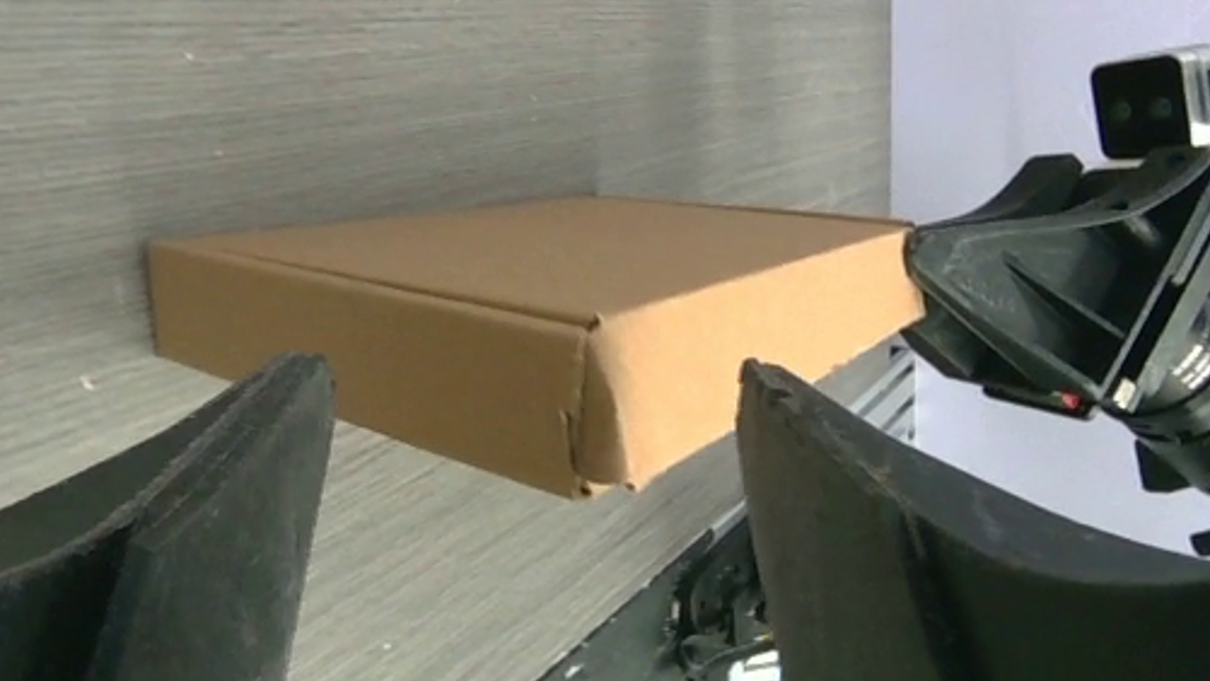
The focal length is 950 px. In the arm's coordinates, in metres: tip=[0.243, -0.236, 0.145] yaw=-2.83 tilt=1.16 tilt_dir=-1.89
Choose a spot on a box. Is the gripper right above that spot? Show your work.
Box: at (559, 344)
Going straight down, the gripper lands at: (92, 322)
Gap right in the image ≈ 0.013 m
Gap up in the image ≈ 0.003 m
Image right, in the arm's axes = (cos(yaw), sin(yaw)) = (cos(-2.83), sin(-2.83)) = (-0.952, -0.307)
Image up, in the arm's axes = (-sin(yaw), cos(yaw)) = (0.307, -0.952)
Move = gap right × image right + gap up × image up = 0.013 × (-0.952, -0.307) + 0.003 × (0.307, -0.952) = (-0.011, -0.007) m
Target = tip + move = (0.243, -0.236) + (-0.011, -0.007) = (0.232, -0.243) m
Length of the move = √((-0.011)² + (-0.007)²) = 0.013 m
Lined up (within 0.02 m)? 0.013 < 0.02, so yes
